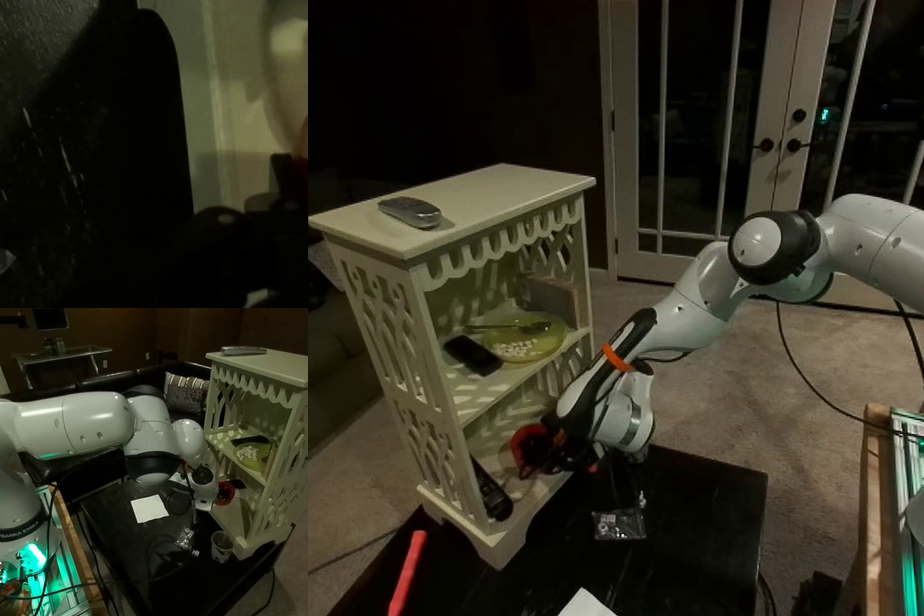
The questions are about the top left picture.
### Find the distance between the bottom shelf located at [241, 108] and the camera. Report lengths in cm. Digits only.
21.7

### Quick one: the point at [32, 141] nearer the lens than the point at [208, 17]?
no

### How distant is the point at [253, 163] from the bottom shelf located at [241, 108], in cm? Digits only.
2.7

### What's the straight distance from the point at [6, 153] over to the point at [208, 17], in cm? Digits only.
13.4

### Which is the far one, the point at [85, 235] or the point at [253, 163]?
point at [85, 235]

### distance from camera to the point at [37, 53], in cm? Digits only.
27.3

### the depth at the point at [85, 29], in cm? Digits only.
28.2

